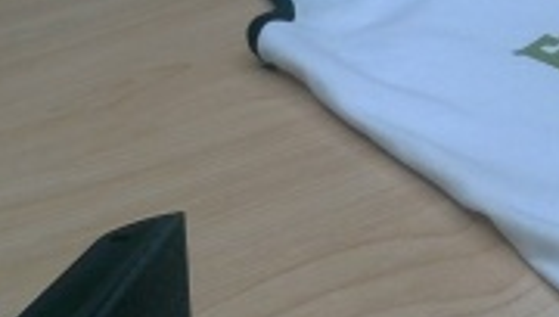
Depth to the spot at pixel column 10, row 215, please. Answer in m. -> 0.235 m.
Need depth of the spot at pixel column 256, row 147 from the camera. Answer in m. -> 0.242 m.
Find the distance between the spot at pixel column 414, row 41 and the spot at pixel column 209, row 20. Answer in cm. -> 11.6 cm.
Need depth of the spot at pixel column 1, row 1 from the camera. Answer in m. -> 0.428 m.
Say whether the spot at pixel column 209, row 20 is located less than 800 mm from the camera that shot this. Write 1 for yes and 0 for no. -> 1
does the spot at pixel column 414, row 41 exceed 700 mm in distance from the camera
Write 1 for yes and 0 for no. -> 0
